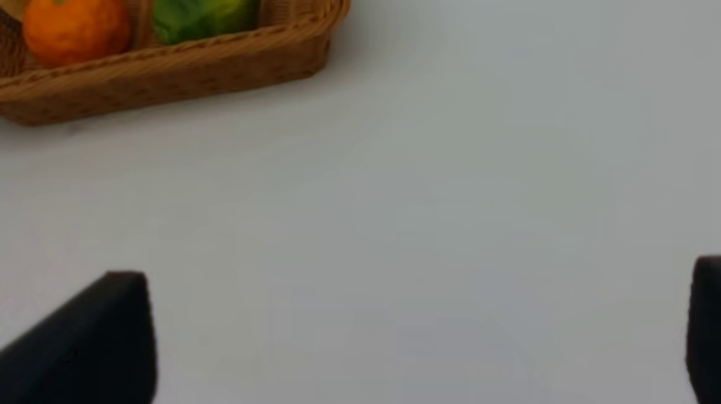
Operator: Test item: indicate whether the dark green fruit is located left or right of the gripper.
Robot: left
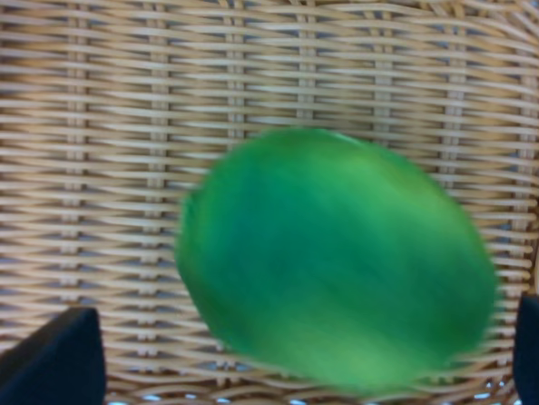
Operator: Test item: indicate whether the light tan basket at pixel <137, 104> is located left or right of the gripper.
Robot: left
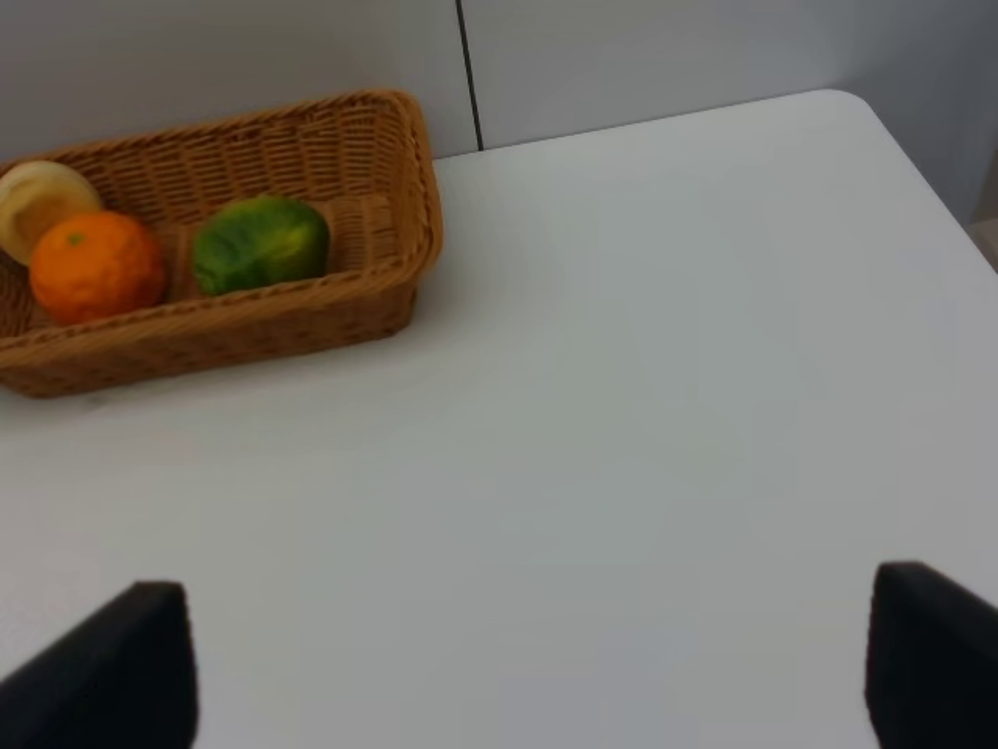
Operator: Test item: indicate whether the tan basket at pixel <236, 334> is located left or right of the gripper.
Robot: left
